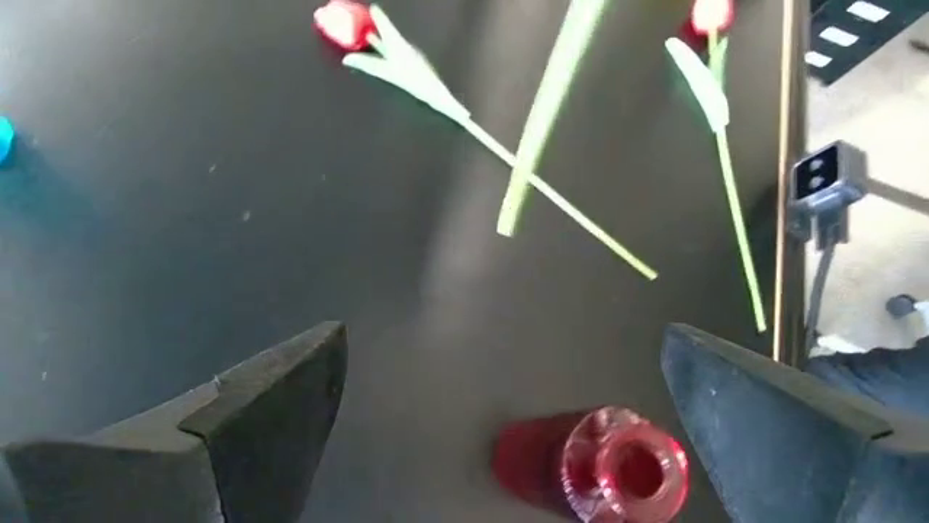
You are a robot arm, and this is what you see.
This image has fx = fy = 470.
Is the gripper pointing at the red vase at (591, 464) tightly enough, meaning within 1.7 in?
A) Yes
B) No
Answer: B)
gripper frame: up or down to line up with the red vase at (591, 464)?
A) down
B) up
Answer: A)
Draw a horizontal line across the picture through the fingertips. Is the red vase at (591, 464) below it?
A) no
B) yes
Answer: B)
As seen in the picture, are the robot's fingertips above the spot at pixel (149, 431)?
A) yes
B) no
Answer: A)
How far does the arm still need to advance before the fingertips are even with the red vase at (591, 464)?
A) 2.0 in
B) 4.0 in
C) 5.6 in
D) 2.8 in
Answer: A)
